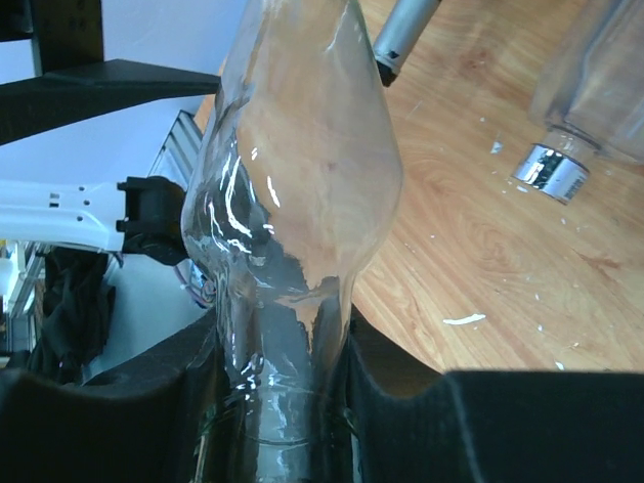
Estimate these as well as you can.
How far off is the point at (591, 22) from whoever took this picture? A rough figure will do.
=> 23 centimetres
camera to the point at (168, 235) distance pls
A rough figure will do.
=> 46 centimetres
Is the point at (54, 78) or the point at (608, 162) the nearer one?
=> The point at (54, 78)
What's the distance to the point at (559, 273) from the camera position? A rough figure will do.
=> 30 centimetres
